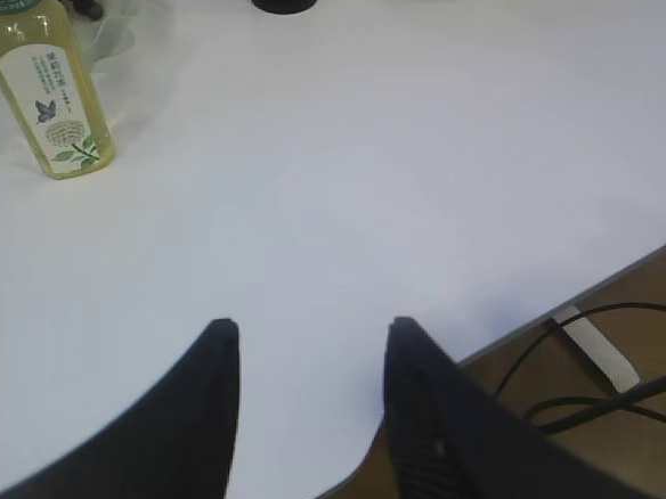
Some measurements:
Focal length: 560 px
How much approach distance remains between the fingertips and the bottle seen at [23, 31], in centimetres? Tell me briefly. Roughly 28.7 centimeters ahead of the tips.
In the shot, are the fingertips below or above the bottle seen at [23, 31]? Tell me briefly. The fingertips appear below the bottle seen at [23, 31] in the shot.
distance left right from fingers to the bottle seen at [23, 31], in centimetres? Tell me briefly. About 18.7 centimeters left.
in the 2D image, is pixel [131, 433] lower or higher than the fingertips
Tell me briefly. Pixel [131, 433] is lower in the 2D image.
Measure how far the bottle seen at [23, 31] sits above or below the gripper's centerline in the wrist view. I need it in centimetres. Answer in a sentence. That's 4.8 centimeters up, gripper frame.
